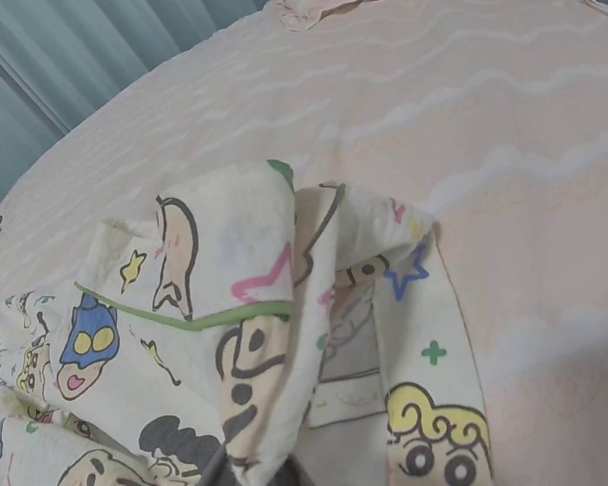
**What's the z-distance of the surface at (50, 396) from the camera?
1) 0.066 m
2) 0.207 m
3) 0.117 m**
3

**What's the z-distance of the surface at (30, 175) from the camera?
1) 0.491 m
2) 0.963 m**
2

**What's the z-distance of the surface at (72, 226) from the camera?
1) 0.623 m
2) 0.301 m**
2

**What's the z-distance of the surface at (125, 23) from the camera?
1) 1.082 m
2) 1.941 m
3) 3.483 m**
1

**What's the z-distance of the surface at (315, 140) from the camera?
1) 0.097 m
2) 0.046 m
3) 0.022 m
4) 0.203 m**
4

**What's the z-distance of the surface at (45, 480) from the camera?
1) 0.029 m
2) 0.019 m
3) 0.068 m
4) 0.044 m**
3

